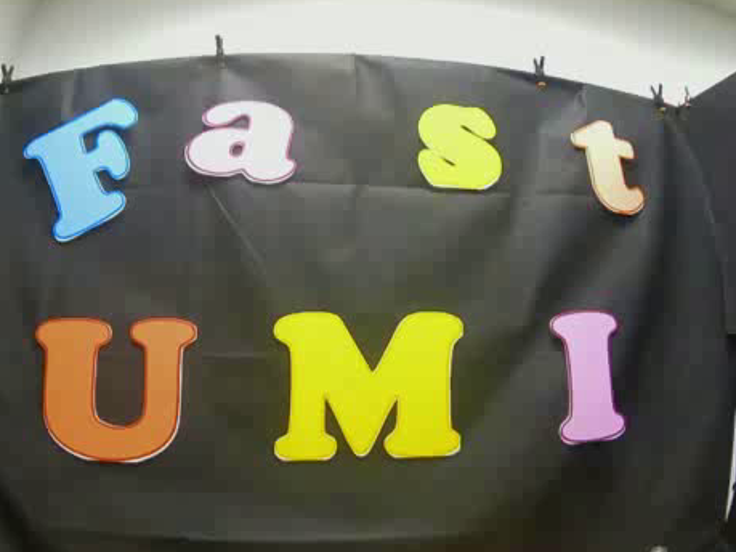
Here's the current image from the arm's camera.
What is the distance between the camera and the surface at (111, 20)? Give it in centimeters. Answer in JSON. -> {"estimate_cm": 124.7}
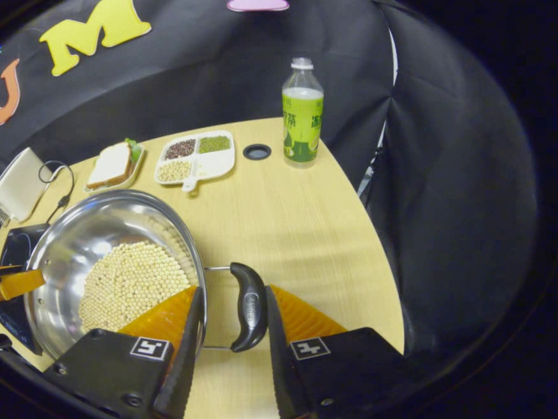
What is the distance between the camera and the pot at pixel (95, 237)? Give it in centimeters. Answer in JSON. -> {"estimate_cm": 19.3}
